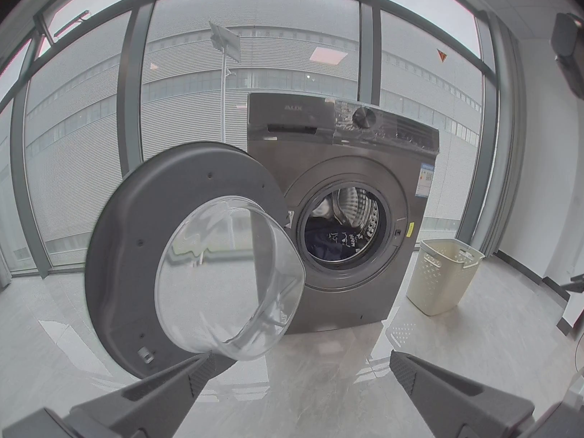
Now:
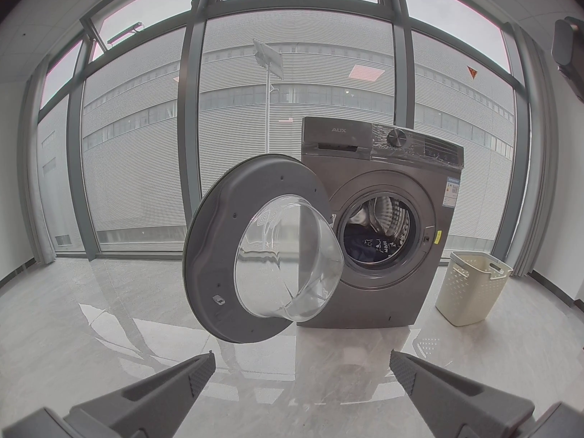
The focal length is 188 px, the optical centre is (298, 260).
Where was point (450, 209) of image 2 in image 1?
[424, 198]
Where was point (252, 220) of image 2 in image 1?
[170, 240]
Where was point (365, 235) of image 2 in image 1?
[329, 228]
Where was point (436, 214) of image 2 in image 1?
[408, 205]
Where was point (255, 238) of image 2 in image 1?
[180, 262]
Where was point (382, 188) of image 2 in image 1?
[348, 177]
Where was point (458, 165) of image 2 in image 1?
[433, 150]
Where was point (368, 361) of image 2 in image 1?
[342, 367]
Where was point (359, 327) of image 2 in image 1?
[330, 328]
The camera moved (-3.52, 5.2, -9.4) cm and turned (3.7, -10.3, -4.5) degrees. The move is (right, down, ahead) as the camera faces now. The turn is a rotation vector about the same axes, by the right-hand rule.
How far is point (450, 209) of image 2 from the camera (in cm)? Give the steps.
Match in image 1: (424, 198)
Lens distortion: too large to triangulate
Estimated depth ≈ 56.8 cm
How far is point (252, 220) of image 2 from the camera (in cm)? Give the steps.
Match in image 1: (170, 240)
Lens distortion: too large to triangulate
Estimated depth ≈ 32.3 cm
